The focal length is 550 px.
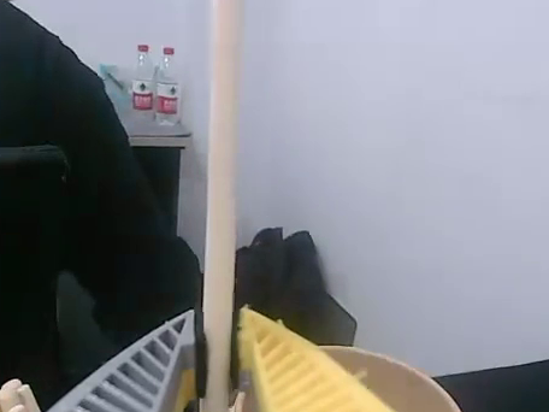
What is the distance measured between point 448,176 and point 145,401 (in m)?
0.769

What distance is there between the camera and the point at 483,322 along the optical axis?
29.87 inches

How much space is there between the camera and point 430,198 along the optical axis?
841 millimetres

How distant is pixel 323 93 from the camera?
108.1 centimetres

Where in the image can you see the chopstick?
[219,163]

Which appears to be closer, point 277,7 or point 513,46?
point 513,46

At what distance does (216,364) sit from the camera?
0.126m

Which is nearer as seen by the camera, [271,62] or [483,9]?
[483,9]

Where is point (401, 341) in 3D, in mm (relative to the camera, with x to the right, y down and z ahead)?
(210, 224, 906)

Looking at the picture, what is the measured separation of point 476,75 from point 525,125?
109mm

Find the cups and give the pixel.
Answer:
(397, 398)

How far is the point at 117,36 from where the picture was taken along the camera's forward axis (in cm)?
146.1

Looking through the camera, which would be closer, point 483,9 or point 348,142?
point 483,9

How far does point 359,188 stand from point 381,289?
0.185 metres

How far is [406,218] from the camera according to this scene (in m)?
0.888

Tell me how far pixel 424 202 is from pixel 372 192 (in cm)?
12.5

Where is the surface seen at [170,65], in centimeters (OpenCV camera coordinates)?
(-28.4, -38.1, 150.0)

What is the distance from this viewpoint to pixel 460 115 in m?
0.785

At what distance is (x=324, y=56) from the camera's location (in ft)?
3.523
